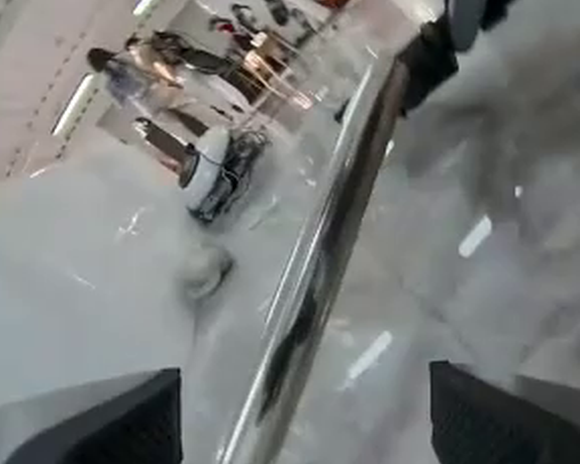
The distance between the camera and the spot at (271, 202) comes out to 702 mm.
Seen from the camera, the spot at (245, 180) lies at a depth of 1145 mm.
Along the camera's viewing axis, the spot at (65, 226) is 632 mm out.
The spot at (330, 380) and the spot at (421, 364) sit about 93 mm from each other.
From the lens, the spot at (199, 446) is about 377 mm away.
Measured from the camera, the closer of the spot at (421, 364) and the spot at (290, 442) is the spot at (421, 364).
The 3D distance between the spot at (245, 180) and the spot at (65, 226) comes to 649 mm.
